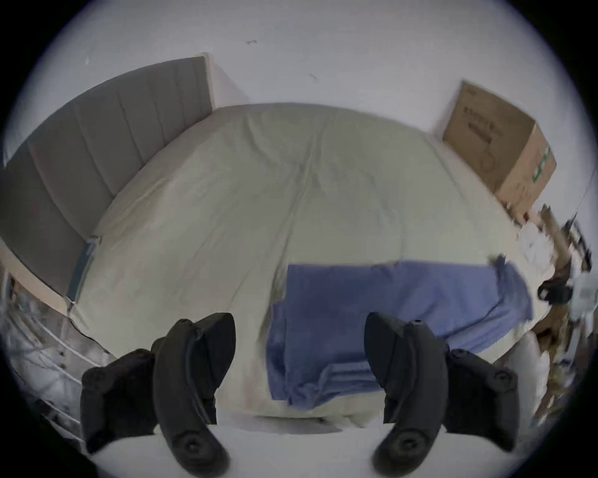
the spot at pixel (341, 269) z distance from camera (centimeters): 23.8
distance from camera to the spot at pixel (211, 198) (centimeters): 31.0
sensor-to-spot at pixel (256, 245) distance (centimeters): 25.3
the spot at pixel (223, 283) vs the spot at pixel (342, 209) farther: spot at pixel (342, 209)
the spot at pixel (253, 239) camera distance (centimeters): 25.9
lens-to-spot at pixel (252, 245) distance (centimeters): 25.3
